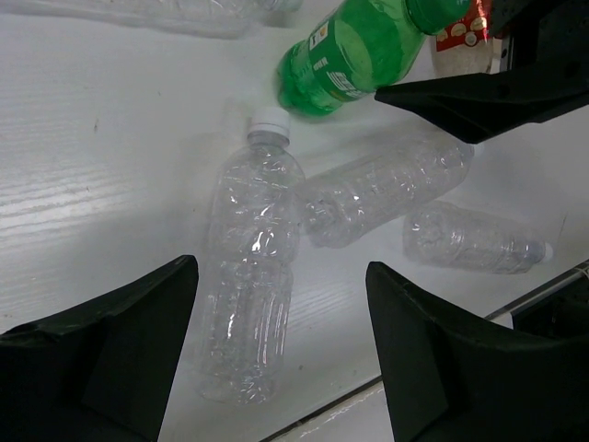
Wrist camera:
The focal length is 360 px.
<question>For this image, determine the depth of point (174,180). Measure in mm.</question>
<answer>270 millimetres</answer>
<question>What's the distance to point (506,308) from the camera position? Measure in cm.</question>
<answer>46.3 centimetres</answer>
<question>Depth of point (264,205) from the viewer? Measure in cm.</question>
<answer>30.0 centimetres</answer>
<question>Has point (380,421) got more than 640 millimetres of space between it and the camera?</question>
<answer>no</answer>
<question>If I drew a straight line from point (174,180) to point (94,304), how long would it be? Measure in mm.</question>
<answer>189 millimetres</answer>
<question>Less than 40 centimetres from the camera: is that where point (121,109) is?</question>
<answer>yes</answer>
